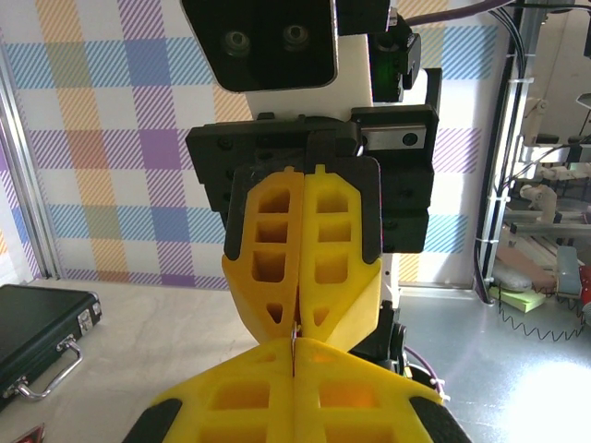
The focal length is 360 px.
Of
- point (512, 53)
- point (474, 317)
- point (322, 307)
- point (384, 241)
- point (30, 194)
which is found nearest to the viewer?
point (322, 307)

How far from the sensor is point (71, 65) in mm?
752

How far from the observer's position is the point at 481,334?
0.636 meters

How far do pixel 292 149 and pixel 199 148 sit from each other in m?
0.037

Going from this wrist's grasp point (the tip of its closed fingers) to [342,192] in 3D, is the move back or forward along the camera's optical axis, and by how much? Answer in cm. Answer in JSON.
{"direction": "forward", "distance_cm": 2.7}

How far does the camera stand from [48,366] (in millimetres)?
566

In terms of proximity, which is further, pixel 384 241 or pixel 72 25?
pixel 72 25

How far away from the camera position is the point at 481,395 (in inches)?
20.14

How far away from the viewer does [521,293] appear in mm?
711

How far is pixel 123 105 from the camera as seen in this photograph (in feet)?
2.526

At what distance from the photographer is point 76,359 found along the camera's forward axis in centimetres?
58.8

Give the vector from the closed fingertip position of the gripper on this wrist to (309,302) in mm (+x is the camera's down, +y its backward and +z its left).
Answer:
(-12, -12, -5)

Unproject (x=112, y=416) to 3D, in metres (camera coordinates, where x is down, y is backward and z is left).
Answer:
(0.265, -0.490, 0.243)

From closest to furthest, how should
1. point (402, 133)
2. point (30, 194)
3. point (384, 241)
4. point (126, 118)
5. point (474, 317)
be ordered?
point (402, 133) < point (384, 241) < point (474, 317) < point (126, 118) < point (30, 194)

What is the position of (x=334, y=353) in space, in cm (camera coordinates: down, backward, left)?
(2.9, -8.1, -1.0)

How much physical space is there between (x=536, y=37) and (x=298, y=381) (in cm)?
73.3

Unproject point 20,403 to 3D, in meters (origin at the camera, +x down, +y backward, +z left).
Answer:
(0.257, -0.510, 0.383)

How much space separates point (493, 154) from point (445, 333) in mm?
341

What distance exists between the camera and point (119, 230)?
88.1 centimetres

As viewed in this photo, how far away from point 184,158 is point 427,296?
59.8cm

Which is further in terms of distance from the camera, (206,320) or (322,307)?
(206,320)

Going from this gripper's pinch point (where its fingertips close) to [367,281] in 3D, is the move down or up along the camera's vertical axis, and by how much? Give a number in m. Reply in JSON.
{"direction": "up", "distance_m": 0.018}

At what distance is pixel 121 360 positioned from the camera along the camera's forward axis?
593mm

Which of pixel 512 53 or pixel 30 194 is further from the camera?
pixel 30 194

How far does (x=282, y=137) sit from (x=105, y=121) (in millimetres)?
785

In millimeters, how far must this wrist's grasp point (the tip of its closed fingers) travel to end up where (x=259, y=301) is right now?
21

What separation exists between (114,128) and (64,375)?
0.503 m
